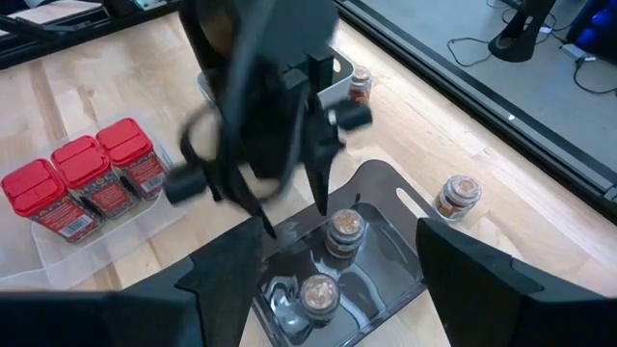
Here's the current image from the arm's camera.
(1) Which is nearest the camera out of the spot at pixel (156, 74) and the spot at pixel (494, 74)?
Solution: spot at pixel (156, 74)
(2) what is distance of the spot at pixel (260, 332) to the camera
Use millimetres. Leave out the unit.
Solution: 329
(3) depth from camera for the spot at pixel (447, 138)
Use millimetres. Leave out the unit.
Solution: 469
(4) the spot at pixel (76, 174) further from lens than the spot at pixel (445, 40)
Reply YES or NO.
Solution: NO.
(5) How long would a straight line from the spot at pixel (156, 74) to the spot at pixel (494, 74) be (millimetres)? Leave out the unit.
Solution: 1966
